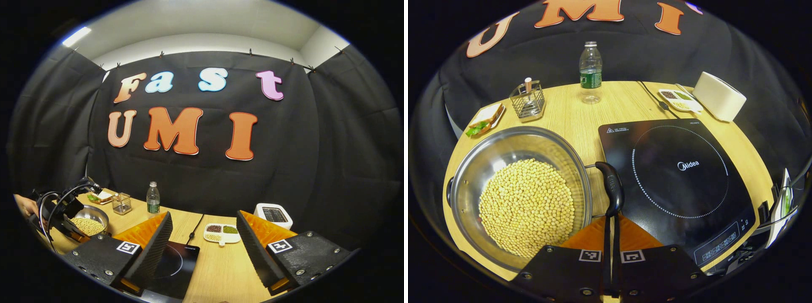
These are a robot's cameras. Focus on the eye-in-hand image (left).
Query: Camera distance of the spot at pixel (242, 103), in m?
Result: ~0.664 meters
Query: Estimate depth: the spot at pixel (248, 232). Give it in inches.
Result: ~3.4 inches
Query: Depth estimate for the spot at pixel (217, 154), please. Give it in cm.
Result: ~69.3 centimeters
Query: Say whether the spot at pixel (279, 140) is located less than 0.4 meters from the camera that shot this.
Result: no
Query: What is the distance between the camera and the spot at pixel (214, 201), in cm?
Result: ~70.0 centimeters
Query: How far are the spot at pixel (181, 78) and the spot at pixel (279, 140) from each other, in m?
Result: ~0.678 meters
